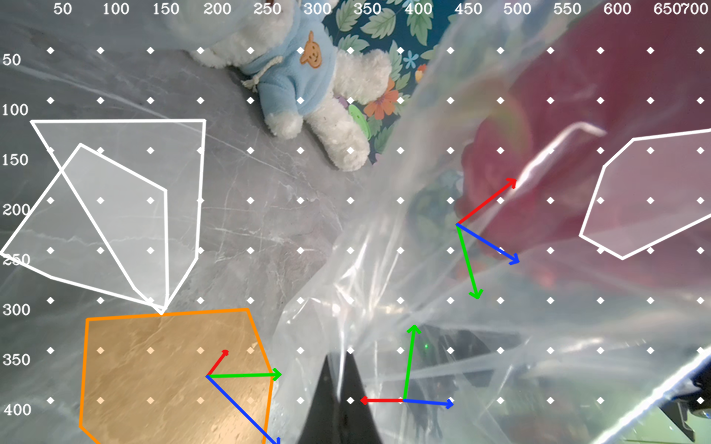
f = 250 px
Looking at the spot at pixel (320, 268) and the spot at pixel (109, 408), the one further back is the spot at pixel (320, 268).
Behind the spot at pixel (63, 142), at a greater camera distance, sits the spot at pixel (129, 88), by 4.4 cm.
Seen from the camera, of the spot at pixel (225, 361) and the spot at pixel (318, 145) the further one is the spot at pixel (318, 145).
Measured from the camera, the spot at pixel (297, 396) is 23.5 cm away.
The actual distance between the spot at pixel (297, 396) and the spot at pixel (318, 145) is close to 33.2 cm.
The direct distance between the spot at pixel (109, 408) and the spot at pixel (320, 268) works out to 21.3 cm.
